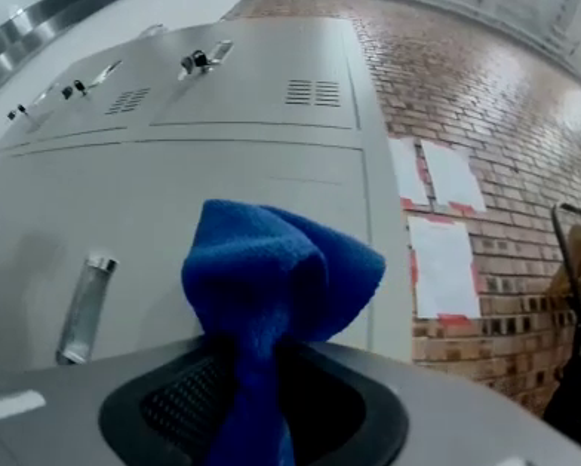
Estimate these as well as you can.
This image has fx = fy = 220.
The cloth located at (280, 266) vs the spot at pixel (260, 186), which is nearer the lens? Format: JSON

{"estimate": "cloth located at (280, 266)"}

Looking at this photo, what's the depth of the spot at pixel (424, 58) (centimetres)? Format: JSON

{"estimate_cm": 125.6}

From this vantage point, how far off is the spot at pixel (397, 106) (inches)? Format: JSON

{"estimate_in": 37.0}

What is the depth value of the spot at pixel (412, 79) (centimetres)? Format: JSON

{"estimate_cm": 108.0}

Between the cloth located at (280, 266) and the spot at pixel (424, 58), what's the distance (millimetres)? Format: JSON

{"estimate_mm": 1971}

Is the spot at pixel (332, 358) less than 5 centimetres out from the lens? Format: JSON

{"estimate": false}

